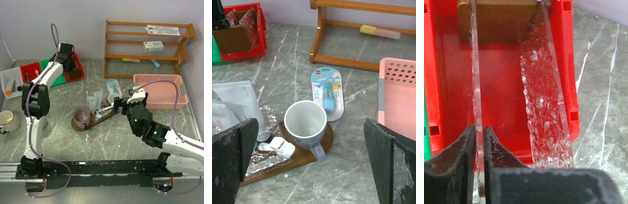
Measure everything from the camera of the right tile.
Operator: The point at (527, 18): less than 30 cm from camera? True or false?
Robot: true
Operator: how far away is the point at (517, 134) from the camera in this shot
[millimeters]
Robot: Around 233 mm.
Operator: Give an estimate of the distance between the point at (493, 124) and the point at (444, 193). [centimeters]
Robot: My estimate is 17.9 cm.
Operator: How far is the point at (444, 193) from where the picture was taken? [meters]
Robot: Looks like 0.046 m.
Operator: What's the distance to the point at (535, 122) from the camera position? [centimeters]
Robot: 18.8 cm, roughly.
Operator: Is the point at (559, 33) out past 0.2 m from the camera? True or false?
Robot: false
